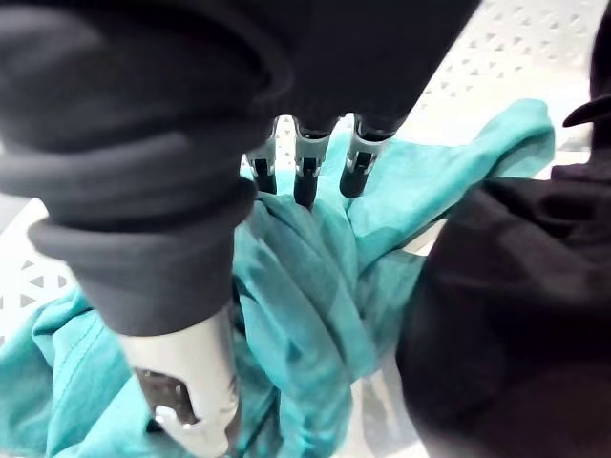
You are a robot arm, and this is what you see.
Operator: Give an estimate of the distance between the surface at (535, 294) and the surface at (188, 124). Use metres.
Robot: Approximately 0.080 metres.
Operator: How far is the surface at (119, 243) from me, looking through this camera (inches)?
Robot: I'd say 2.0 inches.
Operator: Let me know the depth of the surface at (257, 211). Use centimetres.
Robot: The surface at (257, 211) sits about 10.8 centimetres away.
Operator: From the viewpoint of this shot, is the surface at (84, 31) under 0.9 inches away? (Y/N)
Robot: N
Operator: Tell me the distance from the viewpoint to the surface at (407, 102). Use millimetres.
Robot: Roughly 65 millimetres from the viewpoint.
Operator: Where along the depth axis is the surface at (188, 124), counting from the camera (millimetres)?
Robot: It's 47 millimetres away.
